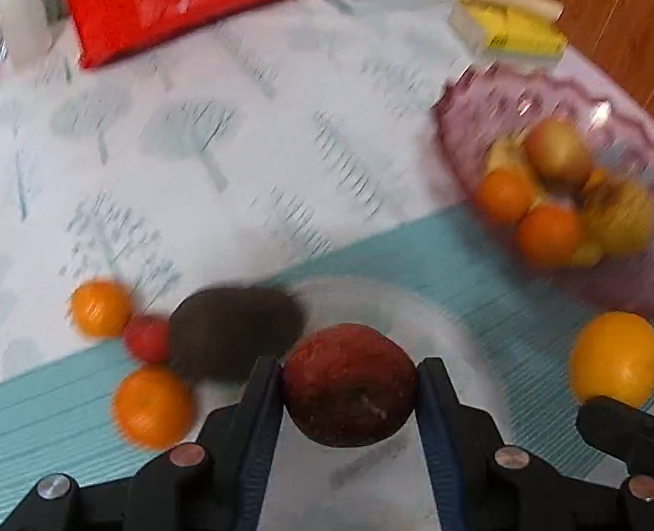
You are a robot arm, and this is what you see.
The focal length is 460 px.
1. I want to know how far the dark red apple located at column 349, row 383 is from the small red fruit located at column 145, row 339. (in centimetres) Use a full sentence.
The estimated distance from the small red fruit located at column 145, row 339 to the dark red apple located at column 349, row 383 is 17.1 centimetres.
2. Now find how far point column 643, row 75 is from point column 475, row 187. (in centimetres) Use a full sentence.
Taking depth into account, point column 475, row 187 and point column 643, row 75 are 180.9 centimetres apart.
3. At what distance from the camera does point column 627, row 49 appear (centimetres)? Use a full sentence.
The distance between the camera and point column 627, row 49 comes out to 146.3 centimetres.
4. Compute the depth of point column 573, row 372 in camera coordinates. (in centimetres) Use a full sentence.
From the viewpoint of this photo, point column 573, row 372 is 12.9 centimetres away.
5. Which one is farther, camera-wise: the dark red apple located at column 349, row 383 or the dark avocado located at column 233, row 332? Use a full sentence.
From the camera's viewpoint, the farther of the dark red apple located at column 349, row 383 and the dark avocado located at column 233, row 332 is the dark avocado.
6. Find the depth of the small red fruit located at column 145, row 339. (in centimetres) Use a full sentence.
The camera is separated from the small red fruit located at column 145, row 339 by 24.1 centimetres.
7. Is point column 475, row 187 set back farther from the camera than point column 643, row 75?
no
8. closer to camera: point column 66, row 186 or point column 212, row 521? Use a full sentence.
Point column 66, row 186 and point column 212, row 521 differ in depth, and the closer of them is point column 212, row 521.
